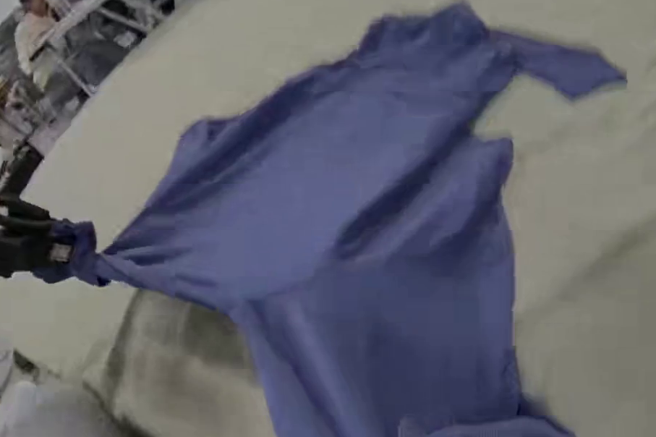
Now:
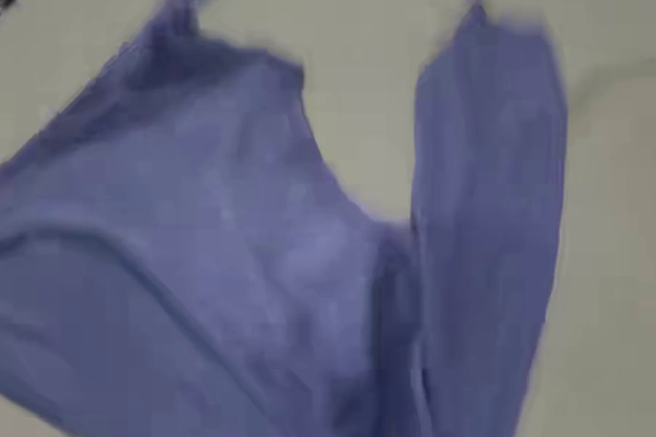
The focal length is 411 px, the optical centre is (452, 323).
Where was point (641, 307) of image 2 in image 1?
out of view
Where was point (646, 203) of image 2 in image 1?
out of view
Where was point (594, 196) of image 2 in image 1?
out of view
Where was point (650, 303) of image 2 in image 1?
out of view
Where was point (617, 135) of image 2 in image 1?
out of view
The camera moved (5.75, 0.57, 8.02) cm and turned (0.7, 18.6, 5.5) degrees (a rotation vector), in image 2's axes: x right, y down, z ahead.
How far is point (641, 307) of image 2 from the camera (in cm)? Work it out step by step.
Same point in image 1: out of view, so can't triangulate
Depth: about 24.2 cm
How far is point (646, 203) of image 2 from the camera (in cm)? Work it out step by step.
Same point in image 1: out of view, so can't triangulate
Depth: about 26.9 cm
